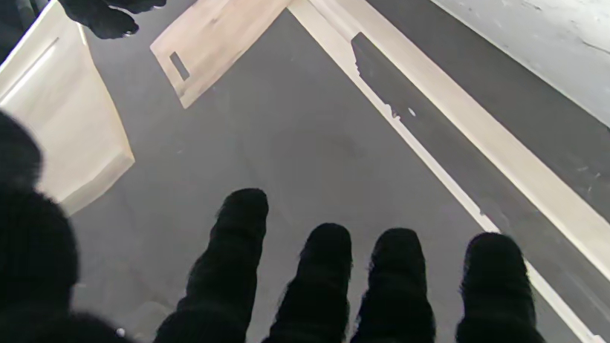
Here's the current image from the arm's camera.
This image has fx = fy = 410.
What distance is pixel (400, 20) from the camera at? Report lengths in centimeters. 62.3 cm or so.
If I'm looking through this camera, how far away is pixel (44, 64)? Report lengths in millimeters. Roughly 928 mm from the viewpoint.
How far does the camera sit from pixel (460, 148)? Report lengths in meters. Its depth is about 0.553 m.
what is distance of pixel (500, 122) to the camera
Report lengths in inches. The camera is 21.1 in from pixel (500, 122).
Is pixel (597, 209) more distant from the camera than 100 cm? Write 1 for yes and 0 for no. 0
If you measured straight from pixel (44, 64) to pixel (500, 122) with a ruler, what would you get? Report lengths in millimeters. About 996 mm.
